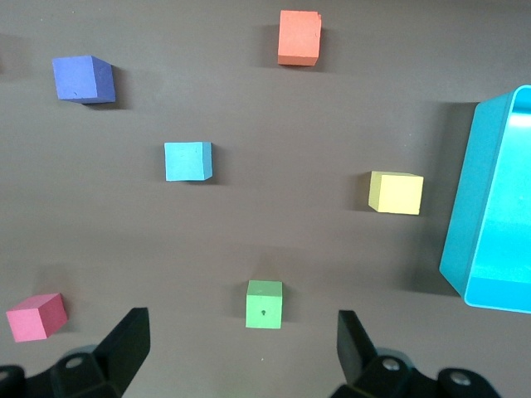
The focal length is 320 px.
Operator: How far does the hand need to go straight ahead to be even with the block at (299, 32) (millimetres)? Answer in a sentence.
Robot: The remaining forward travel before the fingers are even with the block at (299, 32) is 329 millimetres.
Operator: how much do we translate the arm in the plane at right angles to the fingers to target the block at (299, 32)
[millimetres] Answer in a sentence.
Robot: The sideways and vertical offset from the gripper's axis to the block at (299, 32) is 61 millimetres to the right and 265 millimetres up.
